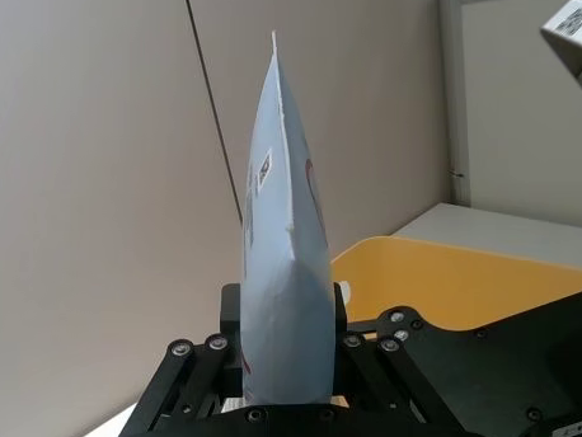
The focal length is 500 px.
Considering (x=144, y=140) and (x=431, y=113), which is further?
(x=431, y=113)

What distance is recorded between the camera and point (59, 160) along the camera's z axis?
1.496 feet

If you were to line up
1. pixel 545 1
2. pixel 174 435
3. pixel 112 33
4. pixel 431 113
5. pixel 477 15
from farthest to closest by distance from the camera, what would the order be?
pixel 431 113
pixel 477 15
pixel 545 1
pixel 112 33
pixel 174 435

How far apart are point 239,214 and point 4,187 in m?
0.28

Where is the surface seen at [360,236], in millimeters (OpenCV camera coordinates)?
(112, 31, 822)

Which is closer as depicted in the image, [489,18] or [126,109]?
[126,109]

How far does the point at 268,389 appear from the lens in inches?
4.94

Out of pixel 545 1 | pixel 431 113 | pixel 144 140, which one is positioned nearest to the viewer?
pixel 144 140

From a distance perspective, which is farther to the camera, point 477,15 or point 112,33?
point 477,15

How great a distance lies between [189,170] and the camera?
56.6 cm

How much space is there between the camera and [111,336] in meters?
0.53

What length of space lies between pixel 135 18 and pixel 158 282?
27.9cm

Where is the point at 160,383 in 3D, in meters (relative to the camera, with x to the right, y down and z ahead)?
(-0.036, 0.046, 0.135)

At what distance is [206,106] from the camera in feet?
1.85

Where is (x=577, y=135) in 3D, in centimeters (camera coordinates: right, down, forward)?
(43.0, -12.4, 77.7)

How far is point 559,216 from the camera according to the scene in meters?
0.85

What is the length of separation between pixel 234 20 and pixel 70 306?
35.7 cm

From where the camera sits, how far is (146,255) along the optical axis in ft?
1.79

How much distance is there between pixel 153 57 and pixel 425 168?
22.49 inches

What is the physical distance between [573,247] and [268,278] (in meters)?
0.78

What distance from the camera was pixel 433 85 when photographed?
889 mm

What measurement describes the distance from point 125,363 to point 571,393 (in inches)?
19.20

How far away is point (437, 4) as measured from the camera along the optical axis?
84.8cm
